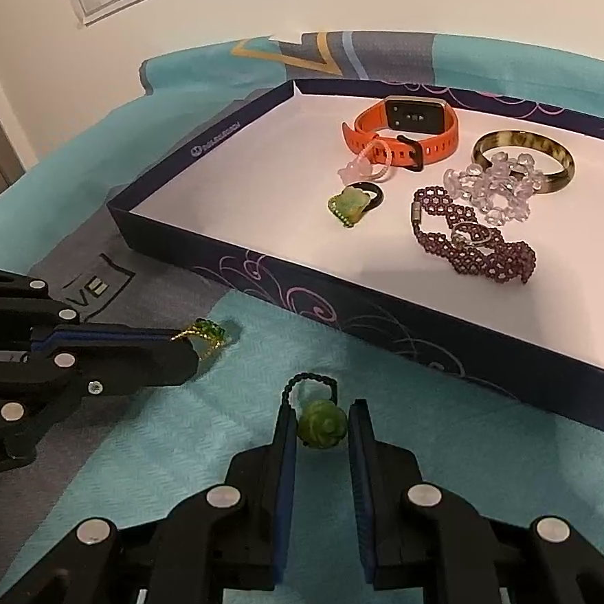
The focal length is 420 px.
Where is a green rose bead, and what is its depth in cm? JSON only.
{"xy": [322, 425], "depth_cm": 12.4}
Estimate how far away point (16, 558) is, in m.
0.115
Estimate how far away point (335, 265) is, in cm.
18.7
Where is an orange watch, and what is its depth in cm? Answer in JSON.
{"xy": [429, 118], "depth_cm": 24.6}
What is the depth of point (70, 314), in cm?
13.6
